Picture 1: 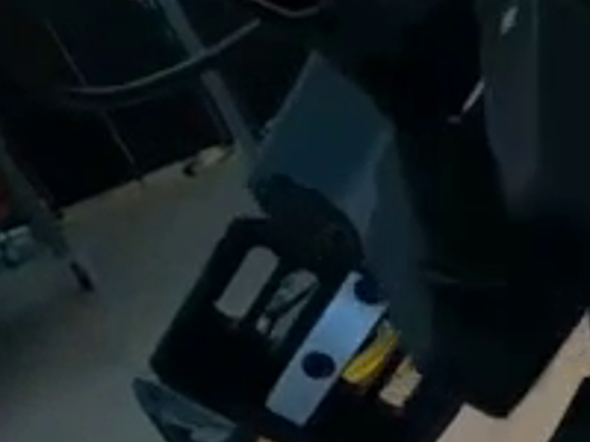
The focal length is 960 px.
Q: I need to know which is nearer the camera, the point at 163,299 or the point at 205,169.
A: the point at 163,299
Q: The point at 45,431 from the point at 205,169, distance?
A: 2.16 meters
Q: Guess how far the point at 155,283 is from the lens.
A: 3.65 meters
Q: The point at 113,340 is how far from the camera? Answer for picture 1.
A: 3.33 meters
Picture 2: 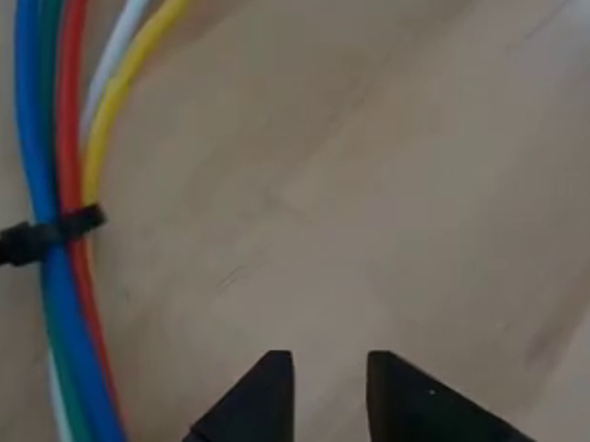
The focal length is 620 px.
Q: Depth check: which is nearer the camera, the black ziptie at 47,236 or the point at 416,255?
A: the black ziptie at 47,236
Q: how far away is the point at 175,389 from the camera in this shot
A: 0.13 meters
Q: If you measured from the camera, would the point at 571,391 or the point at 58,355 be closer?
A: the point at 58,355
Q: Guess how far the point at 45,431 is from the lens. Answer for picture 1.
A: 2.91 meters
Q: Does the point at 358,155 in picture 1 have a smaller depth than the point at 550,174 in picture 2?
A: yes
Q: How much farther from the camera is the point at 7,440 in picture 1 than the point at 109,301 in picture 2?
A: 2.86 meters
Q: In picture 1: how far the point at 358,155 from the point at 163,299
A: 3.35 meters
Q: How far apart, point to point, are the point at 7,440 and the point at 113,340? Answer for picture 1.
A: 0.48 meters
